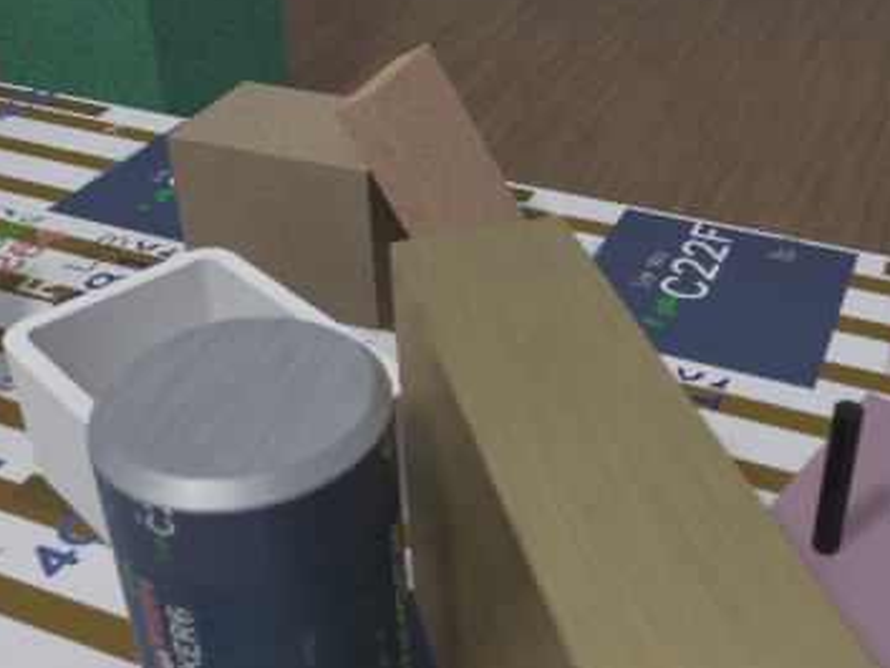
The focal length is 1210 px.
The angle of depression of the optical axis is 35 degrees.
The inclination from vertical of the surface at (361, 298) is 0 degrees.
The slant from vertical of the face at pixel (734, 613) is 90 degrees.
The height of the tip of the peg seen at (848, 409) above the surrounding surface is 45 millimeters.
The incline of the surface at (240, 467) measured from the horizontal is 2 degrees.
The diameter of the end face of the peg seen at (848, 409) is 7 millimeters.
